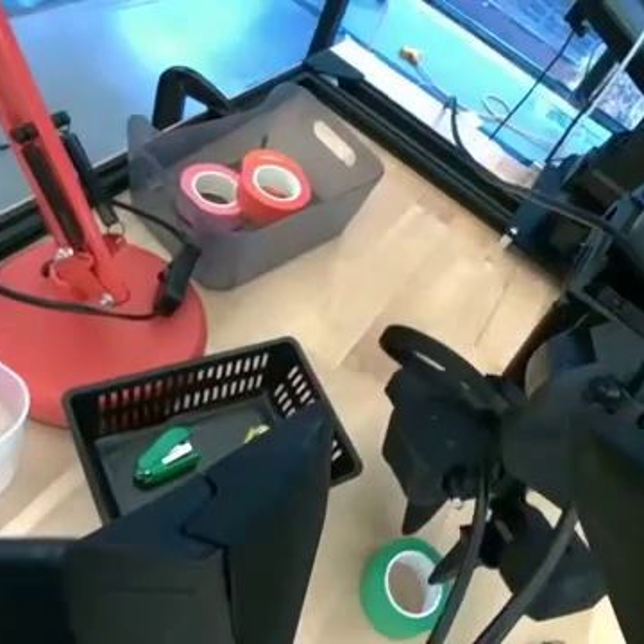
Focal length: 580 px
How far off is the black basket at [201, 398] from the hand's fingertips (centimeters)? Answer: 33.1 cm
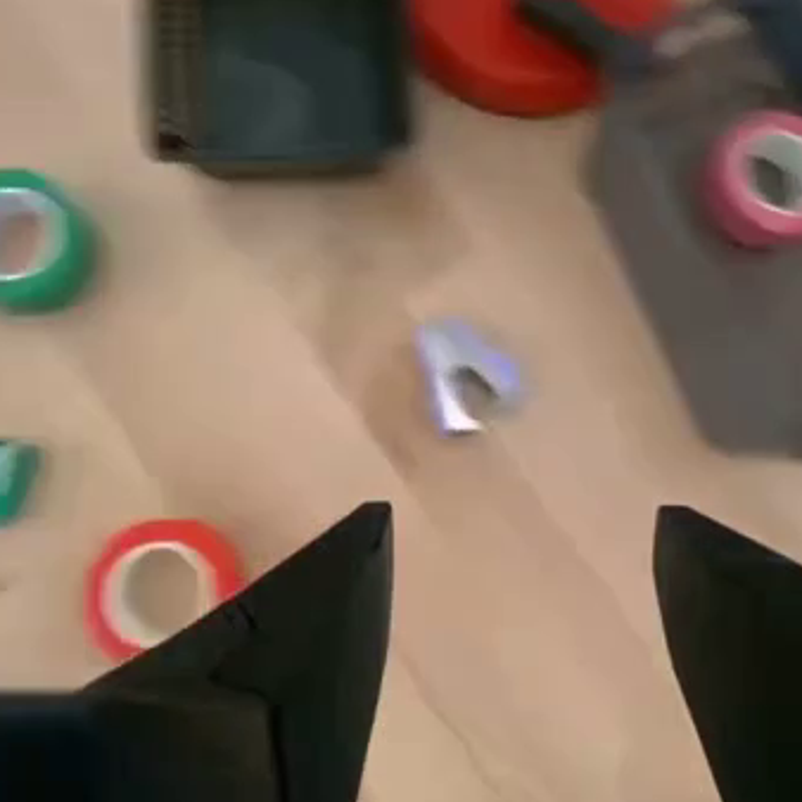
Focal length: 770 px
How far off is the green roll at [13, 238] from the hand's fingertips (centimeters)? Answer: 33.9 cm
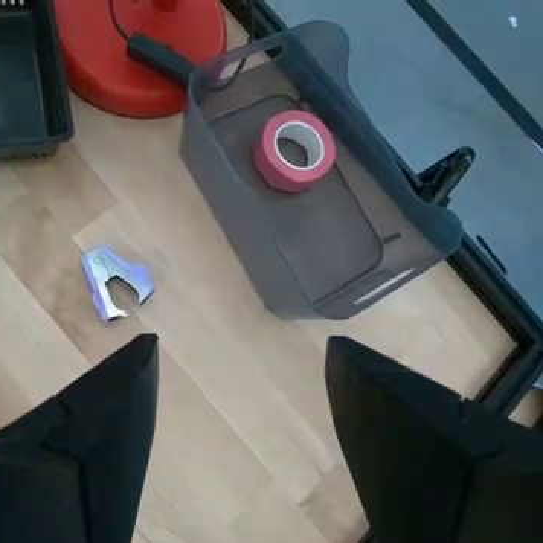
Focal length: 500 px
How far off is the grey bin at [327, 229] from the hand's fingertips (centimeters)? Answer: 33.0 cm
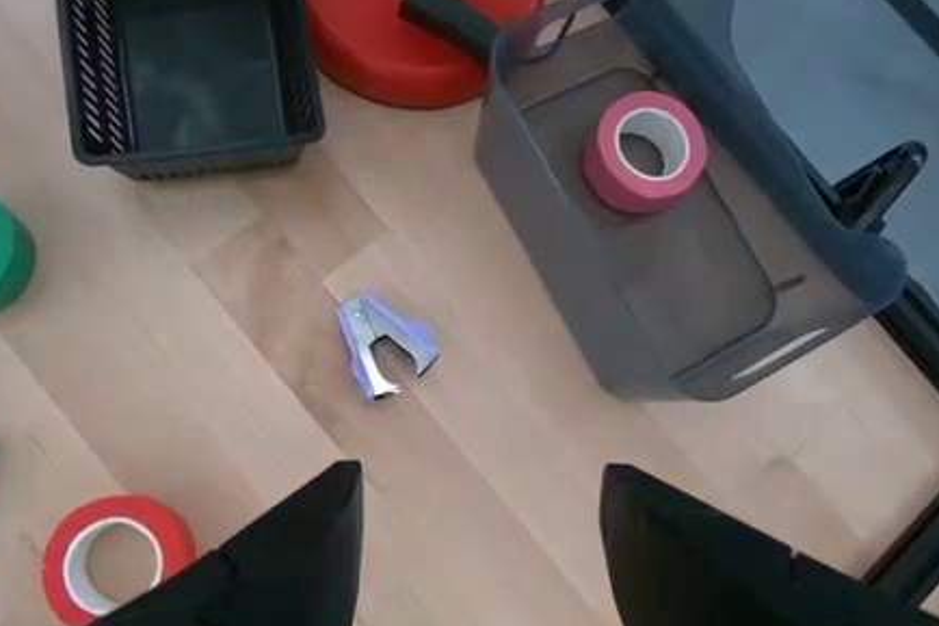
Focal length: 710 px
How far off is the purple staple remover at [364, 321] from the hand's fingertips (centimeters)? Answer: 25.7 cm
